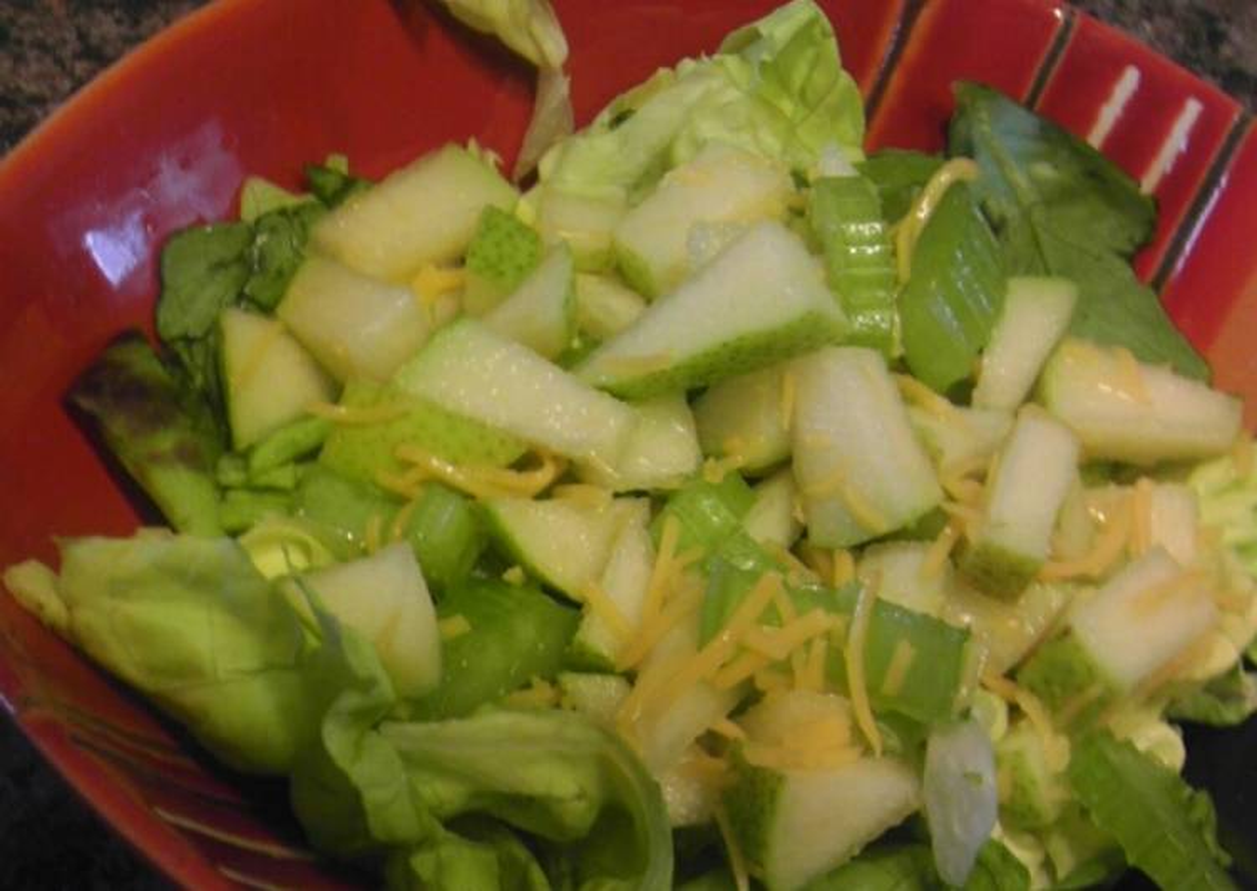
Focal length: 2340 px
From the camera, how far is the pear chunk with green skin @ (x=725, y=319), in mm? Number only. 360
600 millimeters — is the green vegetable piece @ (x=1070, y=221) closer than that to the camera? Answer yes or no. Yes.
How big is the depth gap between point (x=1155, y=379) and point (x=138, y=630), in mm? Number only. 68
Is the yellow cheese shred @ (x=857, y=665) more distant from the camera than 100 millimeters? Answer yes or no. Yes.
